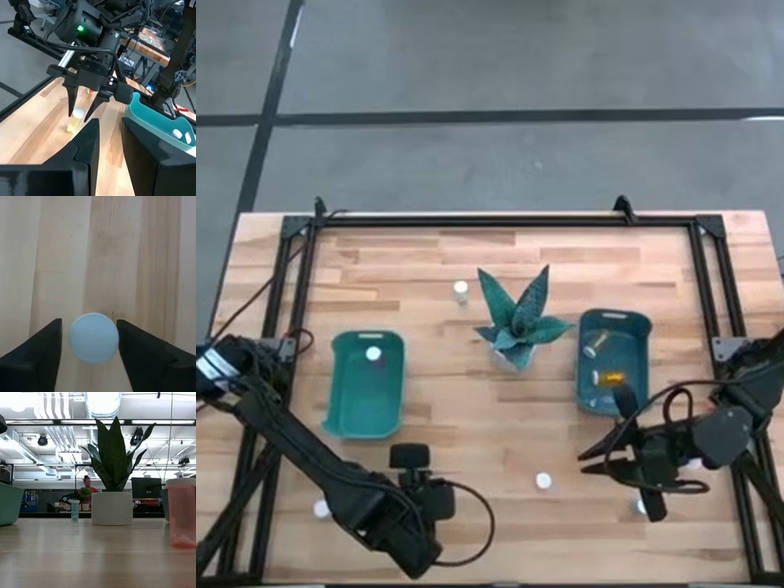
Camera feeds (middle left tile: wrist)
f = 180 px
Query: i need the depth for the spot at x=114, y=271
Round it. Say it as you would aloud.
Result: fifteen centimetres
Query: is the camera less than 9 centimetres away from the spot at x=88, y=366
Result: no
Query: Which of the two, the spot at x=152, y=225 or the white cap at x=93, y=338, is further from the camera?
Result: the spot at x=152, y=225
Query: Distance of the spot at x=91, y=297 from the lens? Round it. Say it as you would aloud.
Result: fifteen centimetres
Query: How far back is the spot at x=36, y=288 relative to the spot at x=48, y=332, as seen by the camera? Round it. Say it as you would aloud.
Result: seven centimetres
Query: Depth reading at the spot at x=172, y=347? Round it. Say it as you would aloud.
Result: seven centimetres
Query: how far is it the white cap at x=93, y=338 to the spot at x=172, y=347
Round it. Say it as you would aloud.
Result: four centimetres
